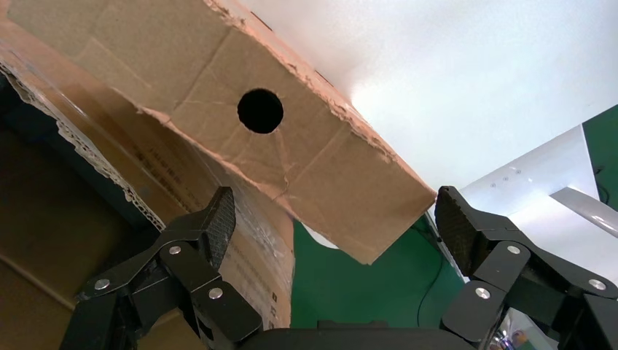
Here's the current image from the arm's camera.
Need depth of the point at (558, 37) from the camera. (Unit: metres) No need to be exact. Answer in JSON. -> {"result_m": 0.34}
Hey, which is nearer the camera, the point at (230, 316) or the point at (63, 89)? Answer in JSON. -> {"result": "point at (230, 316)"}
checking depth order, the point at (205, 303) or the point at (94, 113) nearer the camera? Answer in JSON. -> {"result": "point at (205, 303)"}
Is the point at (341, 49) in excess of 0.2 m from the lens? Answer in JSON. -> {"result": true}
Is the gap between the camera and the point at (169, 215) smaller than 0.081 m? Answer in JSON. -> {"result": false}
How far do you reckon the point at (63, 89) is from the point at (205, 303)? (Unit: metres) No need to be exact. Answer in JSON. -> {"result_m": 0.15}
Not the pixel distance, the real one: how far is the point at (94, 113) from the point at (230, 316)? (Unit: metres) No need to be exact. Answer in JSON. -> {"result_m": 0.16}
